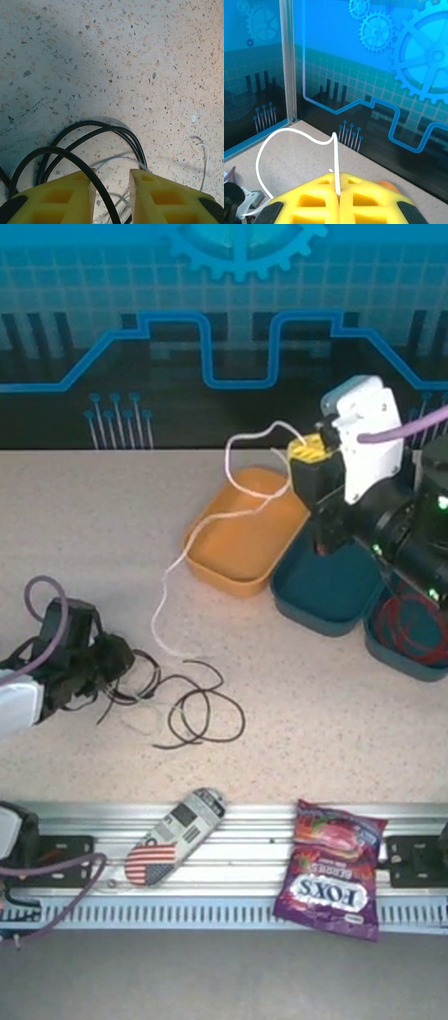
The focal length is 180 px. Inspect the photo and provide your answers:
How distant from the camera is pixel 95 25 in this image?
0.394 feet

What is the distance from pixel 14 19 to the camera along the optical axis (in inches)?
3.80

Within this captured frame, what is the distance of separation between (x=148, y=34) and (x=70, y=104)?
84mm

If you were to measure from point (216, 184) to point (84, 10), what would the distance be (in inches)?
8.42

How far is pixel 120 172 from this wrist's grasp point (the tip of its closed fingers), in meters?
0.043

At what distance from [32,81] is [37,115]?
20 mm

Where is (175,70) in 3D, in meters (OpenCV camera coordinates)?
(0.056, -0.036, 0.161)

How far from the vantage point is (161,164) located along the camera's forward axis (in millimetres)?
156

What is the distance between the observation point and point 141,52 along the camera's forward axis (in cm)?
14.1

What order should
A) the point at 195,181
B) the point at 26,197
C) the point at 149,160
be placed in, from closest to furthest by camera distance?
the point at 26,197 → the point at 149,160 → the point at 195,181

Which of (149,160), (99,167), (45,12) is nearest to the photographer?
(45,12)

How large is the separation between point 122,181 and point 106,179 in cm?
1.4

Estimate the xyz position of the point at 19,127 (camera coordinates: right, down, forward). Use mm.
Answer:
(-51, 8, 100)

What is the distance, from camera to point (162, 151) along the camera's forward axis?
155 mm

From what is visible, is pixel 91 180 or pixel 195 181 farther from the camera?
pixel 195 181

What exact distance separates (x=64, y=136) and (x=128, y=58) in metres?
0.073

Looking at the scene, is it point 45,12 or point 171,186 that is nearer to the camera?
point 171,186

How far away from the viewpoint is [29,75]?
3.99 inches

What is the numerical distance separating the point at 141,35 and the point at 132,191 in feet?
0.368

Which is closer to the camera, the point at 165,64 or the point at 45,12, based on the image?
the point at 45,12

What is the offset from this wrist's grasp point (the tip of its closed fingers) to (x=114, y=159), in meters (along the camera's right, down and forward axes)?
(0.002, 0.000, 0.039)

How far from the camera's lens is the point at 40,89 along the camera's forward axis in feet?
0.343

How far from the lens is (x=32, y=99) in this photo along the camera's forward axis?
10.3 centimetres

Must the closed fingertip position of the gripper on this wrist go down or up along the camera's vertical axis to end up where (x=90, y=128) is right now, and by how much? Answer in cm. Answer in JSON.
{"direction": "up", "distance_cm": 2.3}

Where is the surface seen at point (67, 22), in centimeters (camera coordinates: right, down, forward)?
(-2.8, -5.5, 11.1)

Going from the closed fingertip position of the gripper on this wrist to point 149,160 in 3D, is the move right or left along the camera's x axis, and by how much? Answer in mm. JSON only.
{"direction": "right", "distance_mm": 30}

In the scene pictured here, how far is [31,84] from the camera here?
0.102 metres
